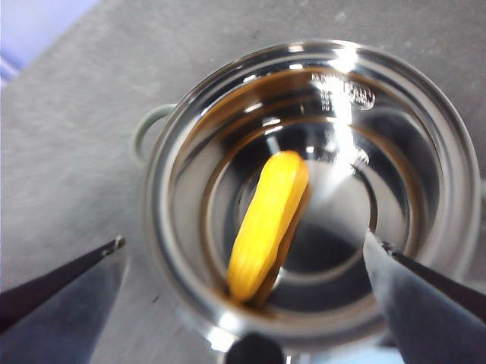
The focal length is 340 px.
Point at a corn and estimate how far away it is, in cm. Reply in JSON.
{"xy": [266, 224], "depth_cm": 29.1}
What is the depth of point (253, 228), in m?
0.293
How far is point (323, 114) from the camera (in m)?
0.323
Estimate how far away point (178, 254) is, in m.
0.252
